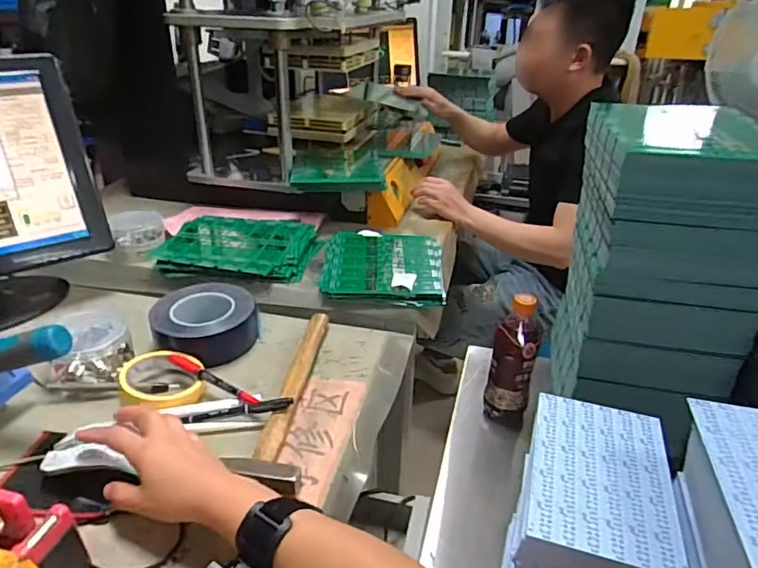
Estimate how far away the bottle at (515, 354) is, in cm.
74.7
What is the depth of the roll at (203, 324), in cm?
72.7
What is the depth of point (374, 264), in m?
0.929
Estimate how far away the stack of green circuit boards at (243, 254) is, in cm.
98.0
